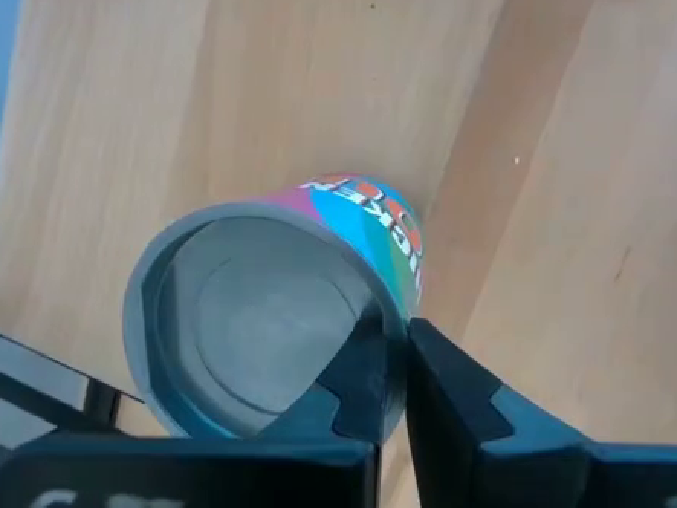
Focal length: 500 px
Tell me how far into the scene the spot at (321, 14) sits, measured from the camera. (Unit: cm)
About 18.3 centimetres
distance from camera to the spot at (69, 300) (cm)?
About 23.2 centimetres
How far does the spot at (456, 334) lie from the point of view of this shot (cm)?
About 34.0 centimetres
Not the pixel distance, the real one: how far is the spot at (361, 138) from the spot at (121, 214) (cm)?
About 11.2 centimetres
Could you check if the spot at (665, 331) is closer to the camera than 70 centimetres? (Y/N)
Y
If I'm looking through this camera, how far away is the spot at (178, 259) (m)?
About 0.117 metres
